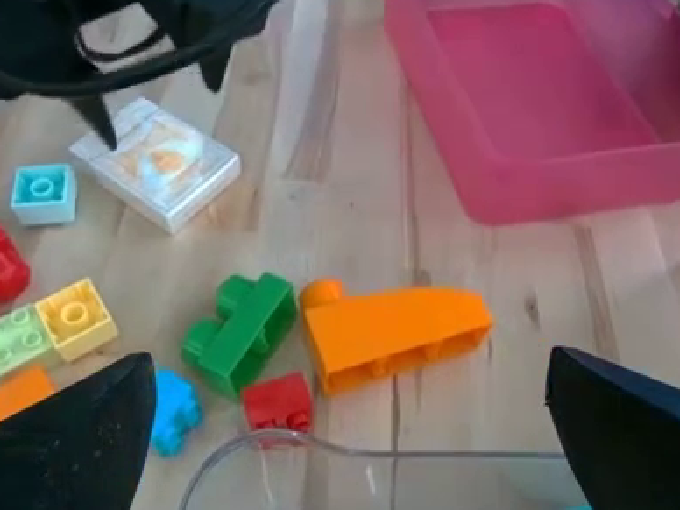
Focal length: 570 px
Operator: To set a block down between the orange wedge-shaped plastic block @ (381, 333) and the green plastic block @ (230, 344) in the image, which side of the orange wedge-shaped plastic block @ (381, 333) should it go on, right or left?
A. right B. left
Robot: B. left
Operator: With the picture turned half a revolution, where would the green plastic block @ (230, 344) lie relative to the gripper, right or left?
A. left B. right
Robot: B. right
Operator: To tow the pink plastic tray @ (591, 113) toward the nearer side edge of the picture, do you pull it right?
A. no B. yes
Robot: B. yes
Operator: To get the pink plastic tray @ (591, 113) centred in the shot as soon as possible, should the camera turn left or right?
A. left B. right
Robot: B. right
